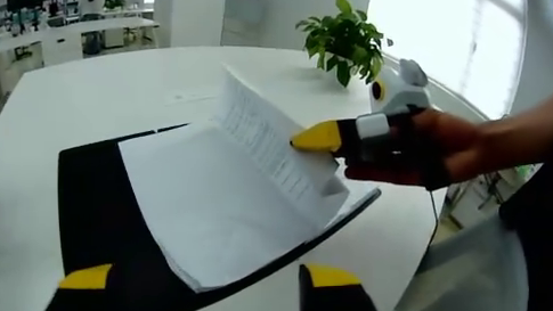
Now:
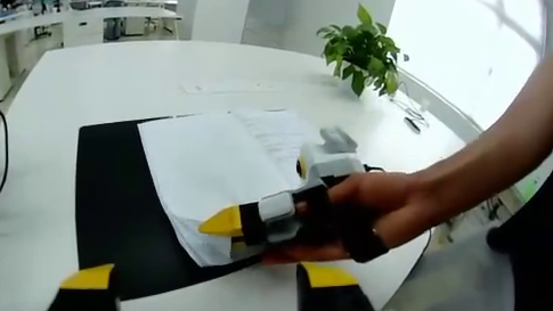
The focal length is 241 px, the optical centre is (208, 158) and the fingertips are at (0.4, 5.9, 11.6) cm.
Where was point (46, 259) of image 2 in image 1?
[37, 295]
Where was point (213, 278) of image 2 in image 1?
[212, 302]
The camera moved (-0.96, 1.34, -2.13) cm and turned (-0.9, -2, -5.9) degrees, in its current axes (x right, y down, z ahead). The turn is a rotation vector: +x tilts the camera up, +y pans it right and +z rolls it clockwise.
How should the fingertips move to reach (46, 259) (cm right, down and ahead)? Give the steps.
In image 1: (37, 295)
Lens distortion: too large to triangulate
Depth ≈ 20.7 cm
Right of the camera ≈ -18.2 cm
Down from the camera ≈ 11.3 cm
From the fingertips = (right, down, depth) - fingertips = (-18.2, 11.3, 20.7) - (0.4, 5.9, 11.6) = (-18.6, 5.4, 9.1) cm
Between the fingers? no
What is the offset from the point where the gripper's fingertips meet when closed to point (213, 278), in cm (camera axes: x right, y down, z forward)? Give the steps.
In image 1: (212, 302)
Lens distortion: too large to triangulate
Depth ≈ 23.3 cm
Right of the camera ≈ 0.6 cm
Down from the camera ≈ 12.7 cm
From the fingertips = (right, down, depth) - fingertips = (0.6, 12.7, 23.3) - (0.4, 5.9, 11.6) = (0.2, 6.8, 11.7) cm
Between the fingers? no
